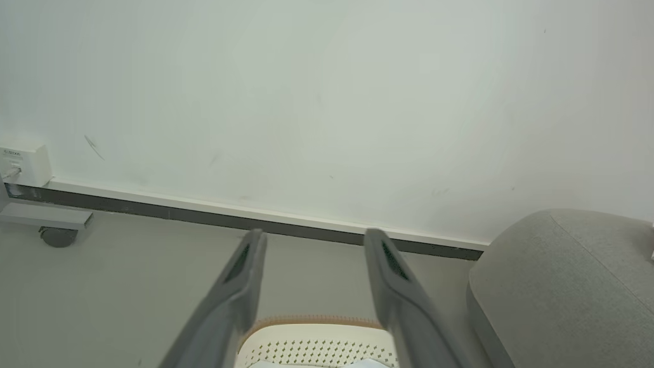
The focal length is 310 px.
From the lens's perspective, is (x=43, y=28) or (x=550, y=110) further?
(x=550, y=110)

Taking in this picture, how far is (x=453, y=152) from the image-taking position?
30.41 inches

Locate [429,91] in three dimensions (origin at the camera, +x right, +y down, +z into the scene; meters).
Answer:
(0.215, -0.196, 0.691)

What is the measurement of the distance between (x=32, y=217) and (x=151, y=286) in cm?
27.5

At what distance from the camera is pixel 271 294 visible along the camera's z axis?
26.09 inches

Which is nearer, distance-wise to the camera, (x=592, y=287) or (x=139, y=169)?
(x=592, y=287)

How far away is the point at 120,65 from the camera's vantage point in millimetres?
592

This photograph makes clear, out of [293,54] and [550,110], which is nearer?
[293,54]

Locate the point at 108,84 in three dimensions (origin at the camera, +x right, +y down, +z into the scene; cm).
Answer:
(-43.8, -20.0, 60.4)

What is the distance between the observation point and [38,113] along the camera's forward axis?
0.611 meters

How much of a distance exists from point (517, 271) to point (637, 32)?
56.7 centimetres

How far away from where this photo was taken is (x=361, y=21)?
2.005 feet

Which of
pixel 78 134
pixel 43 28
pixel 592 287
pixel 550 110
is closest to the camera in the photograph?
pixel 592 287

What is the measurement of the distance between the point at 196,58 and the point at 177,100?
9.6 centimetres

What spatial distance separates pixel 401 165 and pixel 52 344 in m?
0.780

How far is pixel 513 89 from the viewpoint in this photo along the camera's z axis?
2.328ft

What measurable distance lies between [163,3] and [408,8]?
0.444 meters

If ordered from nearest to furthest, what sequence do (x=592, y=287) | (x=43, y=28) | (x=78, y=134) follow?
(x=592, y=287) → (x=43, y=28) → (x=78, y=134)

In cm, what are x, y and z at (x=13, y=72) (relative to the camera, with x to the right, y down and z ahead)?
(-61.6, -22.3, 56.7)

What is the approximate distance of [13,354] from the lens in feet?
1.367

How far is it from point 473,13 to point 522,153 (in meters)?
0.363

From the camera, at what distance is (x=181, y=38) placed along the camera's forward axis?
58.4cm

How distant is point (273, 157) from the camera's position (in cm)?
72.8
